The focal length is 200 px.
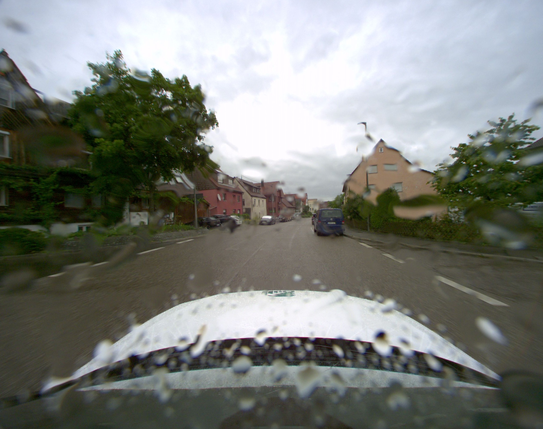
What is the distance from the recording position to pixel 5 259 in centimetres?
751

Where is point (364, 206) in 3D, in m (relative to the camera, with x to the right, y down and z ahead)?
(8.23, -0.61, 18.75)

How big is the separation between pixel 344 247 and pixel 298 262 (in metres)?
3.67

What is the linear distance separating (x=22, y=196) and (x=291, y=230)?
59.6 feet

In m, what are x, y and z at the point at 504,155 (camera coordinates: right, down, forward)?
(12.22, -3.06, 10.85)

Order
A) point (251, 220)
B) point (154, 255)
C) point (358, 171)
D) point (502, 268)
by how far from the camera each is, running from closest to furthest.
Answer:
1. point (502, 268)
2. point (154, 255)
3. point (358, 171)
4. point (251, 220)

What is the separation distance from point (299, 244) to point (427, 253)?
540cm

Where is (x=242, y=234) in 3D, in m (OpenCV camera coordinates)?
(-2.70, 1.66, 16.51)

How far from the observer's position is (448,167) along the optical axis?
14090 mm

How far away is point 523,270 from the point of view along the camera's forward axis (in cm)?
538

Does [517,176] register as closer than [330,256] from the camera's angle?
No

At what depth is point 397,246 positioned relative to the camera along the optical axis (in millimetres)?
9621

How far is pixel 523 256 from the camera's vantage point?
6.77 m

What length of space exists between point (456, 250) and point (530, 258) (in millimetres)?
1807

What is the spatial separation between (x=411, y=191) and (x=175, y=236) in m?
27.0

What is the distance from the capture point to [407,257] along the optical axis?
7.20 metres

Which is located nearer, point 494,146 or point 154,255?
point 154,255

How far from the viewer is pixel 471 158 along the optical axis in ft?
41.6

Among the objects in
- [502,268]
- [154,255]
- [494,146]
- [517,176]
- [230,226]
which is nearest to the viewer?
[502,268]

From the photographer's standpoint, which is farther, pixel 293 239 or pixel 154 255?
pixel 293 239

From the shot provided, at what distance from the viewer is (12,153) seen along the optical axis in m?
10.8

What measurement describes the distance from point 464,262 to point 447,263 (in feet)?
1.85

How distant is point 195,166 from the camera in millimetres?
14805
